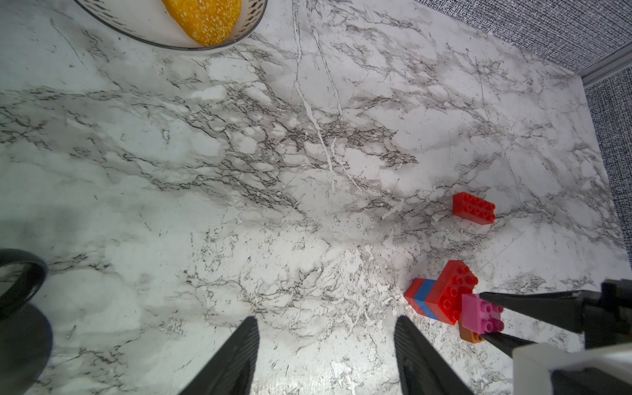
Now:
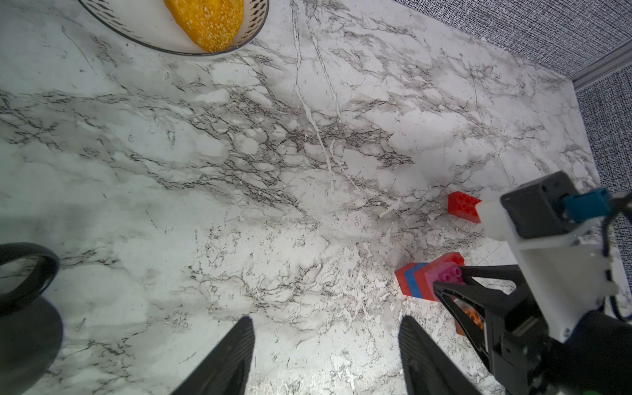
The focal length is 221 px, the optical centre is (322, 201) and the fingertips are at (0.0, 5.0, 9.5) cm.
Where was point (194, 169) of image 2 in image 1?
[189, 169]
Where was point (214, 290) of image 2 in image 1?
[210, 295]
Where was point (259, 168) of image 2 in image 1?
[257, 168]
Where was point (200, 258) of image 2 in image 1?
[196, 262]
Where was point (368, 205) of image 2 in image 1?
[370, 206]
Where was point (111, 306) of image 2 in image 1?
[102, 313]
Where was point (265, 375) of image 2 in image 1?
[263, 383]
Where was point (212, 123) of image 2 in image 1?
[208, 121]
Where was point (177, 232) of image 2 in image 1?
[172, 235]
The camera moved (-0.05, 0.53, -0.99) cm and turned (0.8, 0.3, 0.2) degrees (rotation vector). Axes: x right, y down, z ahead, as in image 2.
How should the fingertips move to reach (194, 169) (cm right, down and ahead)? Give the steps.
In image 1: (189, 169)
Lens distortion: small
Corrected for the turn = (189, 169) rotated by (-0.8, -0.3, -0.2) degrees = (188, 173)
Disparity in x = 188 − 194 = -6 px, too small to triangulate
Depth by eye ≈ 24.7 cm
Right of the camera ≈ -14.4 cm
Down from the camera ≈ -3.4 cm
Offset = (right, down, depth) − fingertips = (-14.4, -3.4, 24.7) − (0.0, 5.0, 9.5) = (-14.4, -8.4, 15.2) cm
Would the fingertips close on that exact spot? no
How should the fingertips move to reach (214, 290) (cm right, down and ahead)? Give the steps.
In image 1: (210, 295)
Lens distortion: small
Corrected for the turn = (210, 295) rotated by (-0.8, -0.3, -0.2) degrees = (208, 299)
Disparity in y = 299 − 290 = 9 px, too small to triangulate
Depth by eye ≈ 22.9 cm
Right of the camera ≈ -11.3 cm
Down from the camera ≈ 8.7 cm
Offset = (right, down, depth) − fingertips = (-11.3, 8.7, 22.9) − (0.0, 5.0, 9.5) = (-11.3, 3.7, 13.4) cm
Would the fingertips close on that exact spot? no
